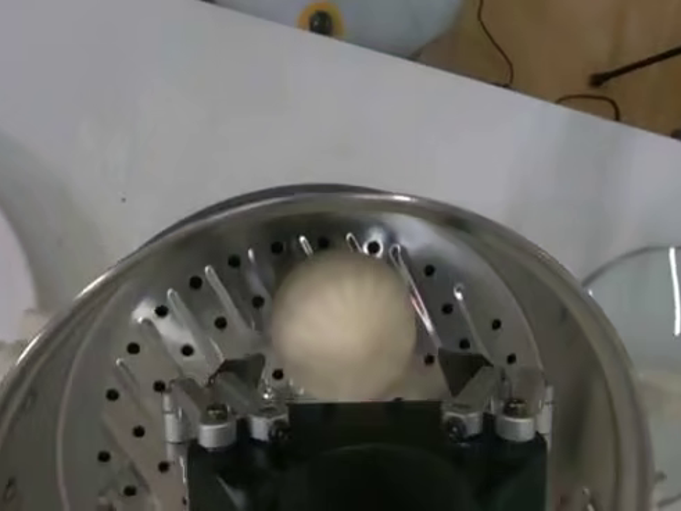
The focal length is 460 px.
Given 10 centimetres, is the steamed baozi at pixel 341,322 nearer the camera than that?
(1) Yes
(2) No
(2) No
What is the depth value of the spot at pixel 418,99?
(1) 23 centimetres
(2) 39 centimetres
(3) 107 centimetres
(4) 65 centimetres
(2) 39 centimetres
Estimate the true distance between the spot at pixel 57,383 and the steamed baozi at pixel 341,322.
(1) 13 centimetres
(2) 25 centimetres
(1) 13 centimetres
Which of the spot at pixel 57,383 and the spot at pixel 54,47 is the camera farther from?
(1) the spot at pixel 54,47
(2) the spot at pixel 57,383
(1) the spot at pixel 54,47
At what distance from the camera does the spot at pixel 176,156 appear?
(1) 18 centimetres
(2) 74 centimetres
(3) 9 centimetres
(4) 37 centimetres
(4) 37 centimetres
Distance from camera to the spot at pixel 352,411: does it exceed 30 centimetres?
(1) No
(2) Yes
(1) No
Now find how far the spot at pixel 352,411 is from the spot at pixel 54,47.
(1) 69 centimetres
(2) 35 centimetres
(2) 35 centimetres
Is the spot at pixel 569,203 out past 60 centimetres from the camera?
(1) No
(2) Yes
(1) No
